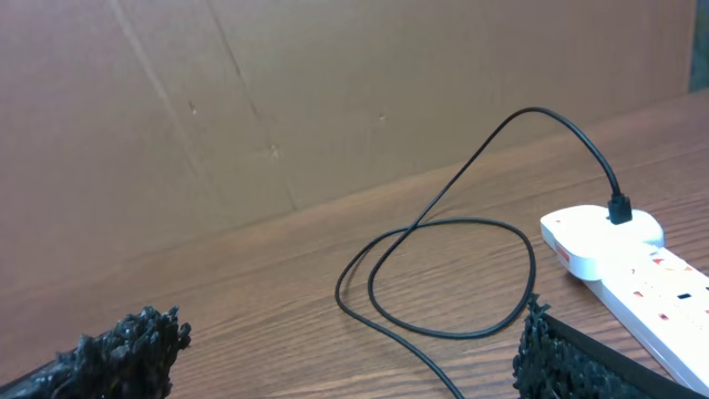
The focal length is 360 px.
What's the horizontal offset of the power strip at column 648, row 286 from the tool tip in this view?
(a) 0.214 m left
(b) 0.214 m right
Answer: (b)
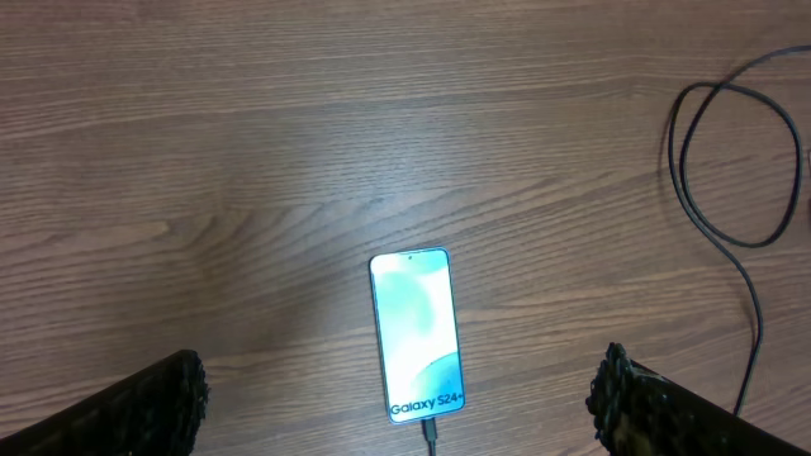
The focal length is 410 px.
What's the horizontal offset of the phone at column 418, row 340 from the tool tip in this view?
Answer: 0.012 m right
